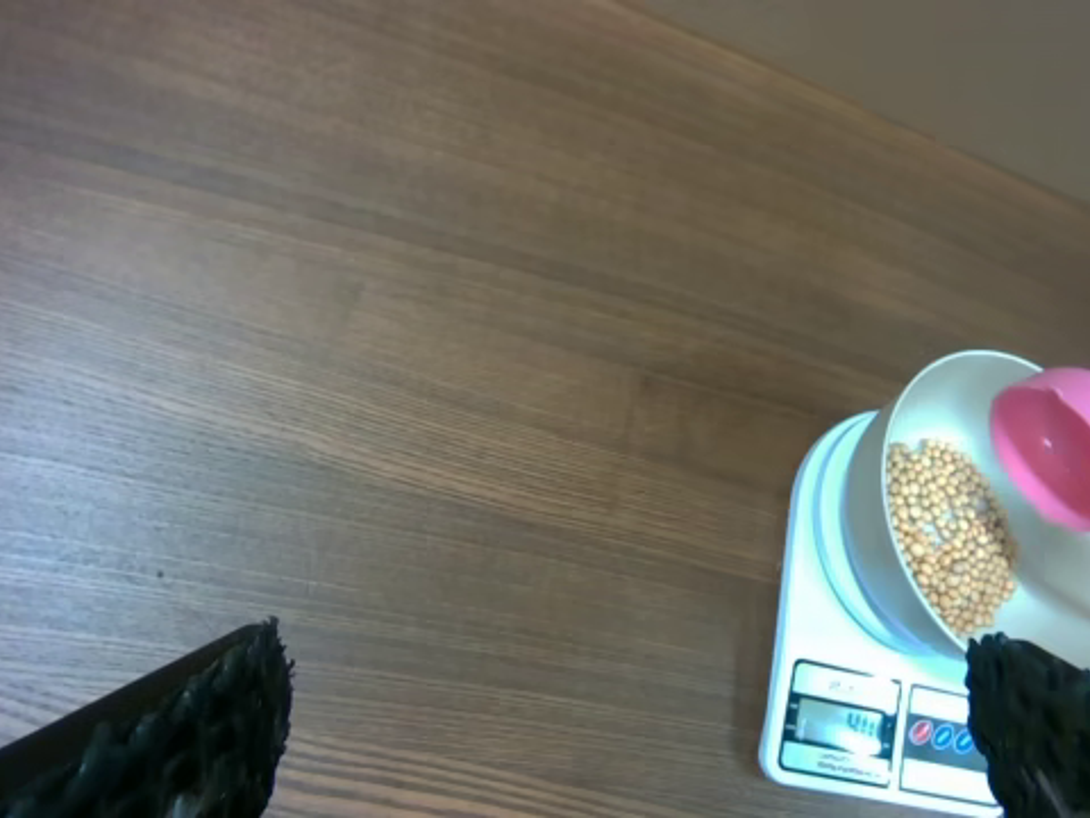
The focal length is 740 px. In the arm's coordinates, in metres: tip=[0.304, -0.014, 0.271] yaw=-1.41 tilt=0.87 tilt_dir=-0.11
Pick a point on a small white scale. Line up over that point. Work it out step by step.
Small white scale: pixel (864, 737)
Going straight down, the gripper lands at: (461, 688)
Offset right in the picture ≈ 0.208 m
Offset up in the picture ≈ -0.023 m
Picture right, in the arm's axes = (cos(yaw), sin(yaw)) = (cos(-1.41), sin(-1.41)) = (0.160, -0.987)
Picture up, in the arm's axes = (-sin(yaw), cos(yaw)) = (0.987, 0.160)
Move = offset right · picture right + offset up · picture up = 0.208 · (0.160, -0.987) + (-0.023) · (0.987, 0.160) = (0.011, -0.209) m
Goal = tip + move = (0.304, -0.014) + (0.011, -0.209) = (0.315, -0.223) m
Distance to move = √(0.011² + (-0.209)²) = 0.209 m
Lined up to begin with (within 0.02 m)? 0.209 ≥ 0.02, so no
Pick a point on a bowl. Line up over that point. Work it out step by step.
Bowl: pixel (1070, 610)
Going straight down, the gripper lands at: (461, 688)
Offset right in the picture ≈ 0.310 m
Offset up in the picture ≈ 0.042 m
Picture right, in the arm's axes = (cos(yaw), sin(yaw)) = (cos(-1.41), sin(-1.41)) = (0.160, -0.987)
Picture up, in the arm's axes = (-sin(yaw), cos(yaw)) = (0.987, 0.160)
Move = offset right · picture right + offset up · picture up = 0.310 · (0.160, -0.987) + 0.042 · (0.987, 0.160) = (0.091, -0.299) m
Goal = tip + move = (0.304, -0.014) + (0.091, -0.299) = (0.395, -0.313) m
Distance to move = √(0.091² + (-0.299)²) = 0.313 m
Lined up to begin with (within 0.02 m)? 0.313 ≥ 0.02, so no
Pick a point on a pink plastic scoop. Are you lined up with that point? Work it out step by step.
Pink plastic scoop: pixel (1070, 428)
Going straight down, the gripper lands at: (461, 688)
Offset right in the picture ≈ 0.237 m
Offset up in the picture ≈ 0.107 m
Picture right, in the arm's axes = (cos(yaw), sin(yaw)) = (cos(-1.41), sin(-1.41)) = (0.160, -0.987)
Picture up, in the arm's axes = (-sin(yaw), cos(yaw)) = (0.987, 0.160)
Move = offset right · picture right + offset up · picture up = 0.237 · (0.160, -0.987) + 0.107 · (0.987, 0.160) = (0.144, -0.217) m
Goal = tip + move = (0.304, -0.014) + (0.144, -0.217) = (0.448, -0.231) m
Distance to move = √(0.144² + (-0.217)²) = 0.260 m
Lined up (within 0.02 m)? 0.260 ≥ 0.02, so no
